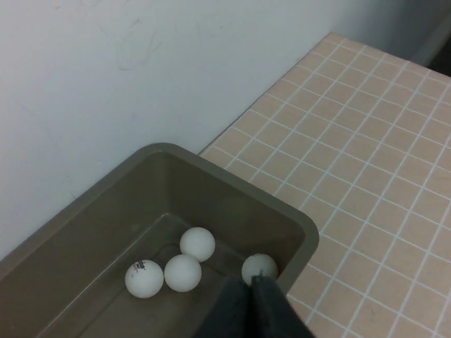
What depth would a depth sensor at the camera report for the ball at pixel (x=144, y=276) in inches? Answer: 19.4
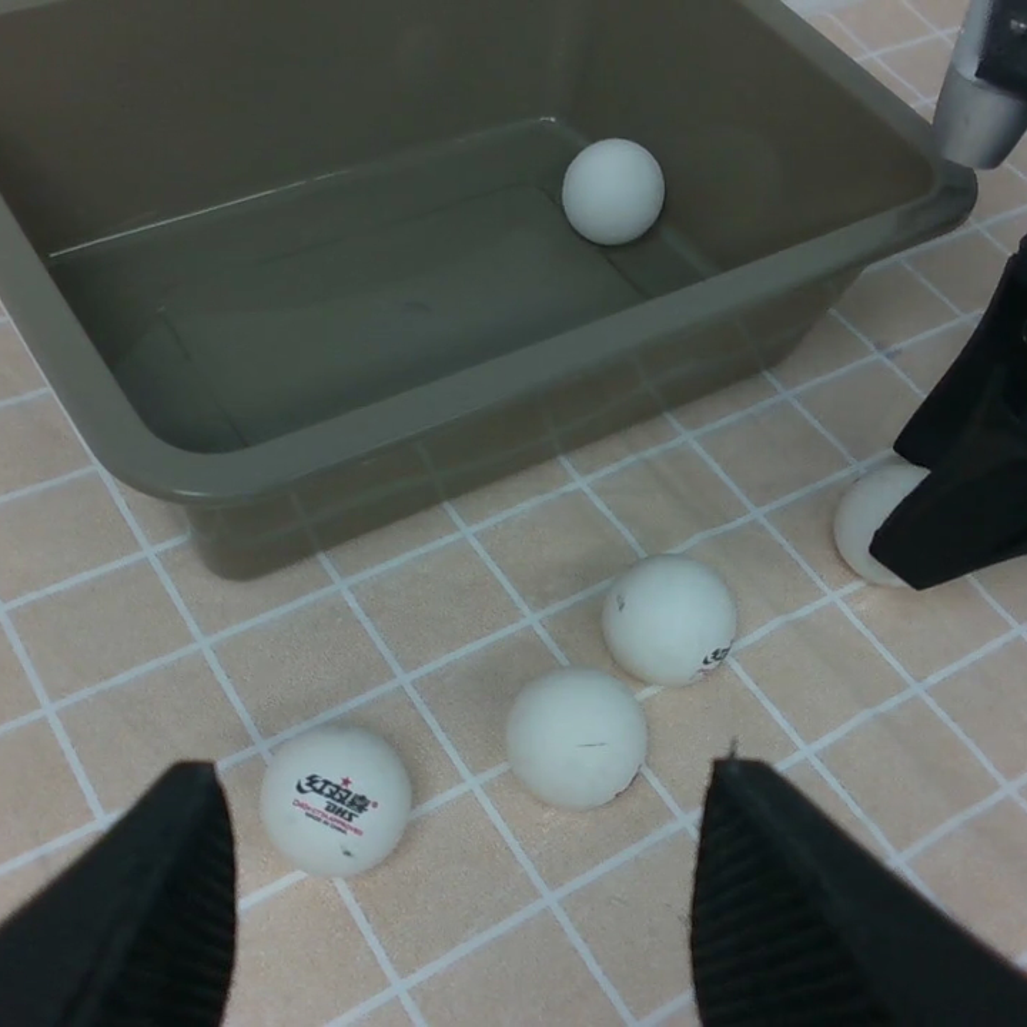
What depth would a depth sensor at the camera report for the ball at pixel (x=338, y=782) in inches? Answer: 12.5
